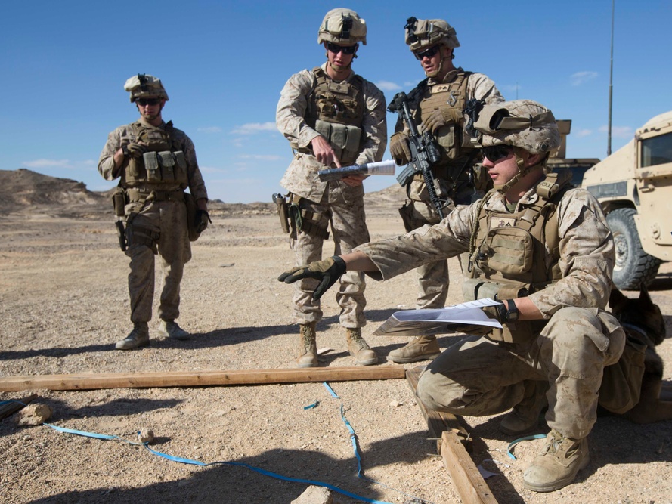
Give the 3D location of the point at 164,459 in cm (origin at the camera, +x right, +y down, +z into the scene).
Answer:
(-87, 106, 301)

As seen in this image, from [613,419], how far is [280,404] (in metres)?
1.97

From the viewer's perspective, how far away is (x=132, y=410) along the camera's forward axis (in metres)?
3.66

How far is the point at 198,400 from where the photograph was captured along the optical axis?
12.5 ft

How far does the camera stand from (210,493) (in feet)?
8.74

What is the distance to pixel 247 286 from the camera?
27.6 feet

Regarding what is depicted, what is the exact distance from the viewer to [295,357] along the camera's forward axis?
4.85m

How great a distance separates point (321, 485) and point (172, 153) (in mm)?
3532

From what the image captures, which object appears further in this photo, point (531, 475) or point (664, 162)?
point (664, 162)

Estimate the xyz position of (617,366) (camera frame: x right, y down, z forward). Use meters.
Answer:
(1.38, 0.56, 2.86)

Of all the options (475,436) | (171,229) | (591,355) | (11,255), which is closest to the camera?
(591,355)

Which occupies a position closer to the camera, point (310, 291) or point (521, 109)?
point (521, 109)

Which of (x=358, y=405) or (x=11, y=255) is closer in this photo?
(x=358, y=405)

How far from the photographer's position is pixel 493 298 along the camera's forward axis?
279 centimetres

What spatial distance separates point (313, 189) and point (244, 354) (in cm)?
154

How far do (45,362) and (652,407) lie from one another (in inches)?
172

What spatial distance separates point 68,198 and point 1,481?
137 feet

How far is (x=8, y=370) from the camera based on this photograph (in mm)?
4529

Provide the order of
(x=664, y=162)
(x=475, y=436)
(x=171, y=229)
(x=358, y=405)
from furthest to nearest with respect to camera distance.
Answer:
(x=664, y=162) > (x=171, y=229) > (x=358, y=405) > (x=475, y=436)

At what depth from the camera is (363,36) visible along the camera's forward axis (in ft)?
14.8

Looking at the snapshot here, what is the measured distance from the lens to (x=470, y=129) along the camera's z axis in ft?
13.5

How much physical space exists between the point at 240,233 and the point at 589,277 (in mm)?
16123

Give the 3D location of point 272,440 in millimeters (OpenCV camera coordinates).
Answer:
(-348, 1036, 3233)
